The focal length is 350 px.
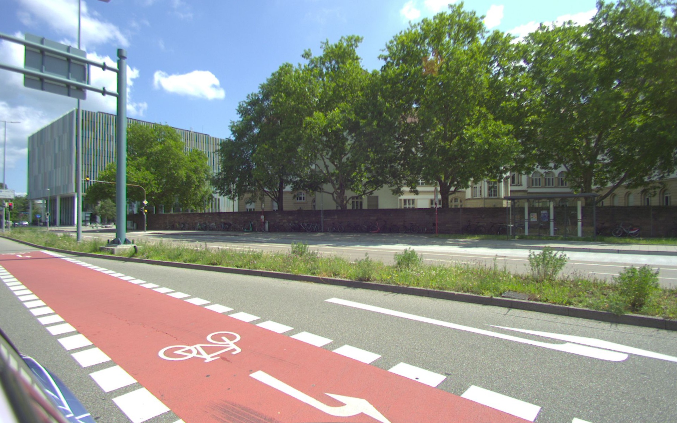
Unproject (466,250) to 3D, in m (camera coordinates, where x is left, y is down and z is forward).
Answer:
(-6.69, 1.98, 17.67)

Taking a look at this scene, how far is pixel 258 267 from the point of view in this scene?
856cm

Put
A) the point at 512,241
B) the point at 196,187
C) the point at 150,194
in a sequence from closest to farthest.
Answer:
the point at 512,241
the point at 150,194
the point at 196,187

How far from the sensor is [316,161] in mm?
40522

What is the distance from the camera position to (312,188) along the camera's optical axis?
3620 cm

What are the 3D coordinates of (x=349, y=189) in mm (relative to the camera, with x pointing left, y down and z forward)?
(-1796, -2237, 39476)

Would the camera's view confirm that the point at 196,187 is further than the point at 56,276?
Yes

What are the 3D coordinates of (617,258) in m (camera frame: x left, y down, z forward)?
(-11.01, 1.82, 13.63)

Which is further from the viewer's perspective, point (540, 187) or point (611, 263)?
point (540, 187)

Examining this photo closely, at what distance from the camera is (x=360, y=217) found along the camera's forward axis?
3346cm

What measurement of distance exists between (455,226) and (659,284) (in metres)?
25.9

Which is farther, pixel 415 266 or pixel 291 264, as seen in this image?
pixel 291 264

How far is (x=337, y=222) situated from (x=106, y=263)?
24.6 metres

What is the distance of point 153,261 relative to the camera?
10.5 m

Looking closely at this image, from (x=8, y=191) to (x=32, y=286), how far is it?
43.5 meters

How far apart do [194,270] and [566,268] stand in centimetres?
841

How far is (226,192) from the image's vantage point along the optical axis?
3772 centimetres

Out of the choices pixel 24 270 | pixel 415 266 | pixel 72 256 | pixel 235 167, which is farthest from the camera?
pixel 235 167

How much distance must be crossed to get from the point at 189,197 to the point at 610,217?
5293cm

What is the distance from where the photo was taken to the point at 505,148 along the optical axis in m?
22.0

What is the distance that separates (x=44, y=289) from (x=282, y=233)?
28.9 m

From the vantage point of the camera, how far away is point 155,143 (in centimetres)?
5242

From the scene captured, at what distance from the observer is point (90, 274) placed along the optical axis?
9038mm
